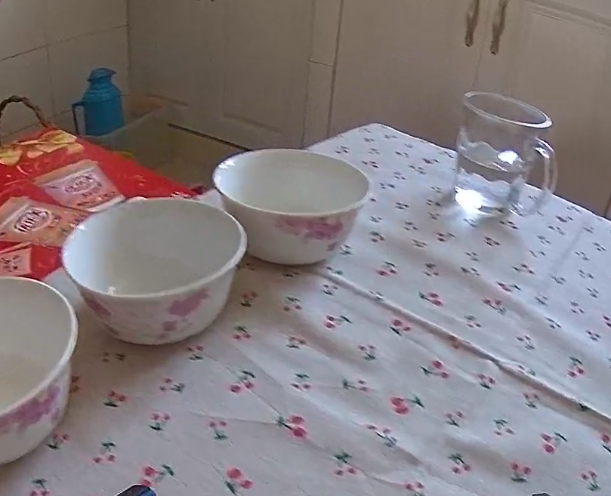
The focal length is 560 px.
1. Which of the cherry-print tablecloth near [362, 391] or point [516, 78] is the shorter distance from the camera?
the cherry-print tablecloth near [362, 391]
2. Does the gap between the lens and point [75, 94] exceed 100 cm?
yes
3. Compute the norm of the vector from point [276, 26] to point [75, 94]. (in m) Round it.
approximately 0.74 m
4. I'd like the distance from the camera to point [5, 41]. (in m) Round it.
approximately 1.47 m
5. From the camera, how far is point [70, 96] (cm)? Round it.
approximately 174 cm
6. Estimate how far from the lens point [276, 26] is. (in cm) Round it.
approximately 147 cm
